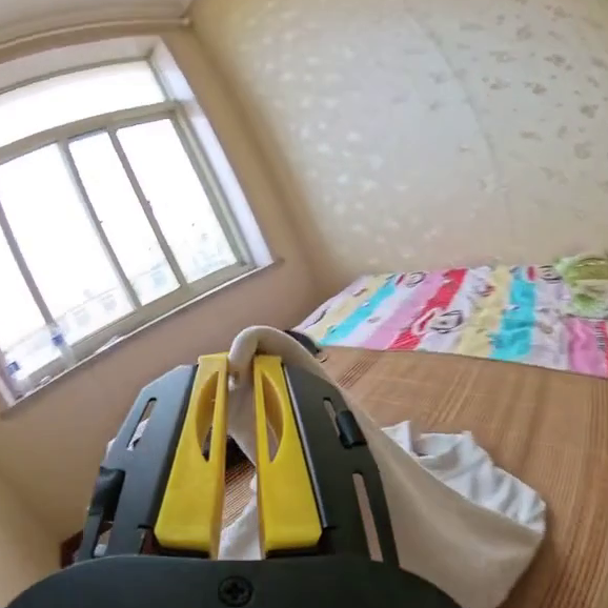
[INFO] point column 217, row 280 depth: 214.8 cm
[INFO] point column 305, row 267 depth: 243.6 cm
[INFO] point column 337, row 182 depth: 200.6 cm
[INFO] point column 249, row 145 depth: 224.5 cm
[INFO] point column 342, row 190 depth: 201.1 cm
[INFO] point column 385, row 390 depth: 88.6 cm
